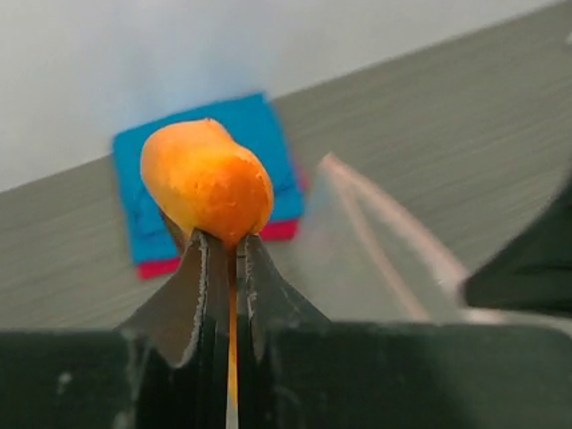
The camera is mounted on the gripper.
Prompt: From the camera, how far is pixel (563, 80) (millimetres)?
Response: Approx. 797 mm.

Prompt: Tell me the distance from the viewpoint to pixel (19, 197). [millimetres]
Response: Approx. 747 mm.

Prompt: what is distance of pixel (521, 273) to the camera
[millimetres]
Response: Approx. 296 mm.

